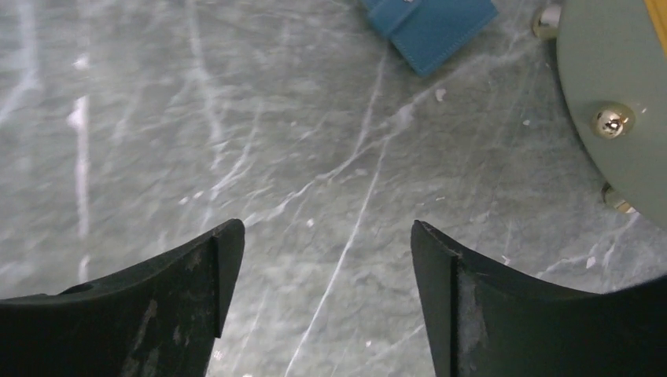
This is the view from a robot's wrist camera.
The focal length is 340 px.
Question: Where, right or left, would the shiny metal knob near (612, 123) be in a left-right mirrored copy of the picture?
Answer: left

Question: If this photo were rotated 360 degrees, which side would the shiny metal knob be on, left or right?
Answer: right

